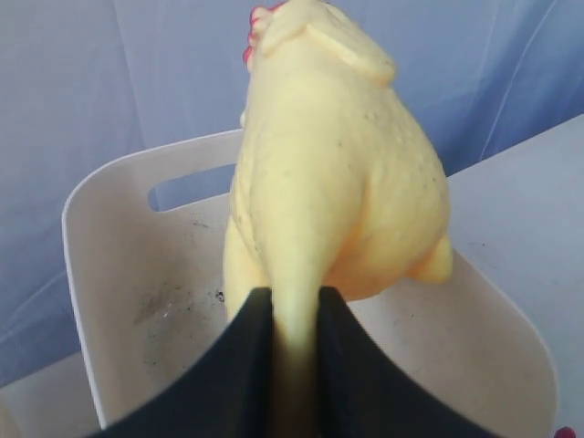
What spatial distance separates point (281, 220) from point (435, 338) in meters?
0.182

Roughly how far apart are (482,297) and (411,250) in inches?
4.24

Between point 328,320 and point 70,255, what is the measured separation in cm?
16.7

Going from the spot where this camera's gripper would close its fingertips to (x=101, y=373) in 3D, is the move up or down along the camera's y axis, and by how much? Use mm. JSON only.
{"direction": "down", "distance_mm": 38}

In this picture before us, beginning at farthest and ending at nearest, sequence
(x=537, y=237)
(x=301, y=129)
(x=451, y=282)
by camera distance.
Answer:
(x=537, y=237), (x=451, y=282), (x=301, y=129)

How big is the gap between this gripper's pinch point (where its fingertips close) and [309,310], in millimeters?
18

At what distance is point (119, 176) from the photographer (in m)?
0.286

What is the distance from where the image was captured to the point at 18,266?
1.373 feet

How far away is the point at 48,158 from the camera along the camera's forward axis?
36.6cm

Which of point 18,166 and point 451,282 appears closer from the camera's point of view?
point 451,282

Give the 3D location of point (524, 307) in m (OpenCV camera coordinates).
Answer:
(0.205, 0.097, 0.399)

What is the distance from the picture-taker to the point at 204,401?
2.66 inches

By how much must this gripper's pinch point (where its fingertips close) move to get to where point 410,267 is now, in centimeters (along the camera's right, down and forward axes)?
(3.8, -0.8, 3.2)

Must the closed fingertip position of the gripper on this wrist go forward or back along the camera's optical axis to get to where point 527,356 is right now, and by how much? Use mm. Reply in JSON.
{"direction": "forward", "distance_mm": 79}

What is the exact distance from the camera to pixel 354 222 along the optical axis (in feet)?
0.411

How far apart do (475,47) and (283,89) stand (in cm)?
51.0

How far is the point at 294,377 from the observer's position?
9.6 centimetres

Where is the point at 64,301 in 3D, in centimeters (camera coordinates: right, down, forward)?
(-23.6, 10.8, 47.3)

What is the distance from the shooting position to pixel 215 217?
0.350m

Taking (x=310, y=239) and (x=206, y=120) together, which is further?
(x=206, y=120)

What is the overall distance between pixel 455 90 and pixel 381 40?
174 millimetres

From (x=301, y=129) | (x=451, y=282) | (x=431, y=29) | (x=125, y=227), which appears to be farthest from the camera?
(x=431, y=29)

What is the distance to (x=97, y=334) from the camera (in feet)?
0.655

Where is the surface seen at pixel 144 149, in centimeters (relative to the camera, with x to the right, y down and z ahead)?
(-13.1, -4.4, 40.6)

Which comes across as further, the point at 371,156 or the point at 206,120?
the point at 206,120

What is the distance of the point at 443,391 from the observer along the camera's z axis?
0.247m

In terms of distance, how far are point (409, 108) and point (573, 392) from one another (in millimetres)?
356
